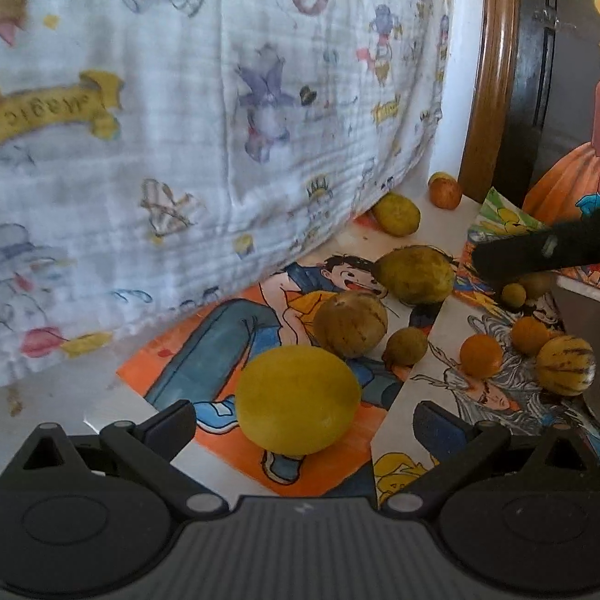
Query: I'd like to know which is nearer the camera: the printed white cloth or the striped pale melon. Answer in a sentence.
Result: Between the printed white cloth and the striped pale melon, the lens is nearest to the printed white cloth.
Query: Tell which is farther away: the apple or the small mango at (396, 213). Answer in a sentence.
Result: Of the two, the apple and the small mango at (396, 213), the farther is the apple.
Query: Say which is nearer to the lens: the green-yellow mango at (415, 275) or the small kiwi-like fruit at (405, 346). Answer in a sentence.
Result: Comparing the green-yellow mango at (415, 275) with the small kiwi-like fruit at (405, 346), the nearer to the camera is the small kiwi-like fruit.
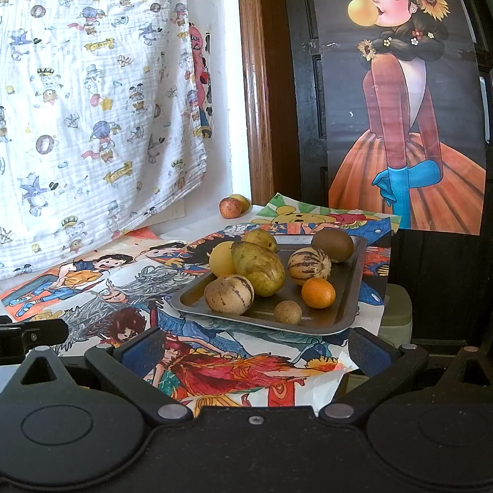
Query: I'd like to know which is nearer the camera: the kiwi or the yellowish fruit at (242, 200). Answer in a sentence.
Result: Between the kiwi and the yellowish fruit at (242, 200), the lens is nearest to the kiwi.
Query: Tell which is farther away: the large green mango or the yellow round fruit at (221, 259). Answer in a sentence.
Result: Of the two, the large green mango and the yellow round fruit at (221, 259), the farther is the yellow round fruit.
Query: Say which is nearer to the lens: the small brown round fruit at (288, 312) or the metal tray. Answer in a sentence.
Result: Comparing the small brown round fruit at (288, 312) with the metal tray, the nearer to the camera is the small brown round fruit.
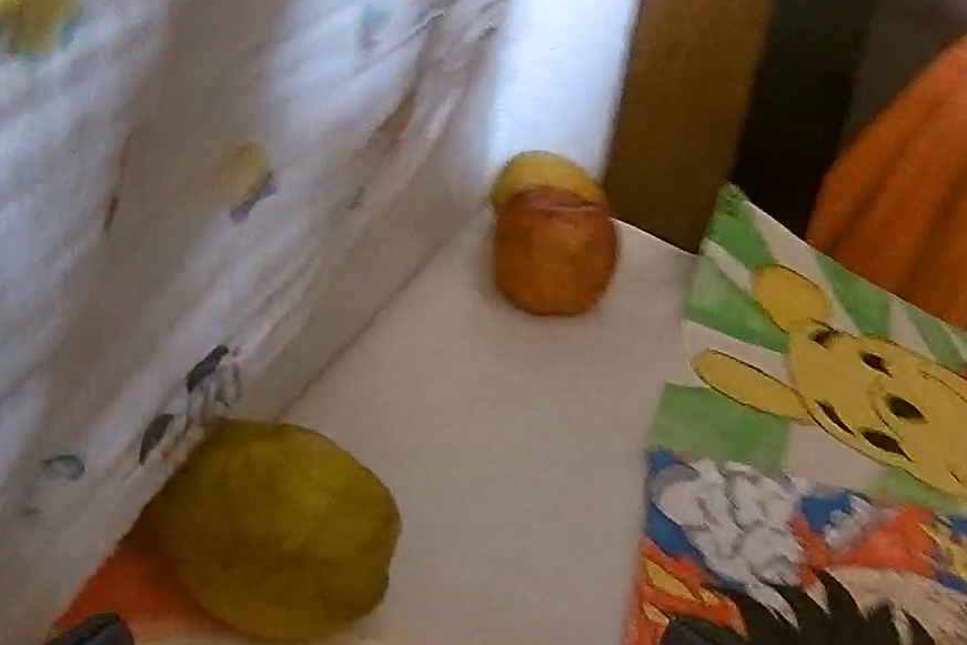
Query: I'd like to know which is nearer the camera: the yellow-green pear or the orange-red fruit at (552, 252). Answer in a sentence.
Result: Between the yellow-green pear and the orange-red fruit at (552, 252), the lens is nearest to the yellow-green pear.
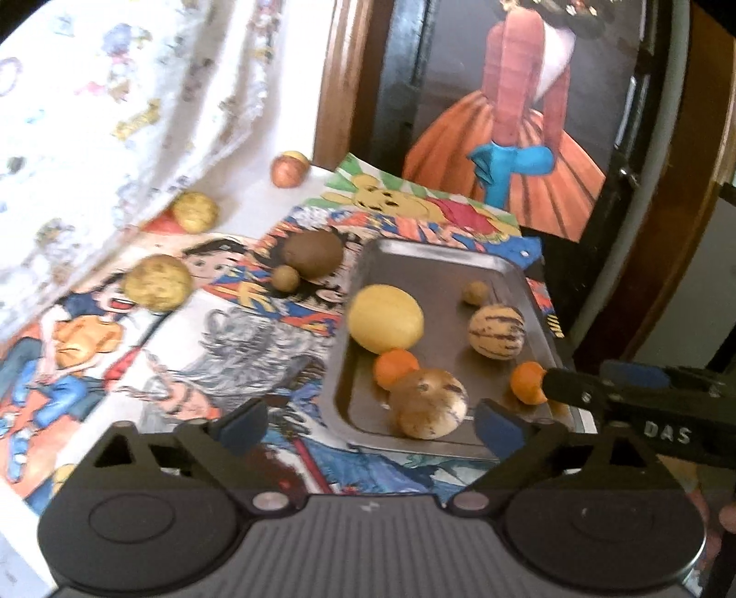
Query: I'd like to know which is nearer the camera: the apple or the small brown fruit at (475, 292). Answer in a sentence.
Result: Between the apple and the small brown fruit at (475, 292), the lens is nearest to the small brown fruit.
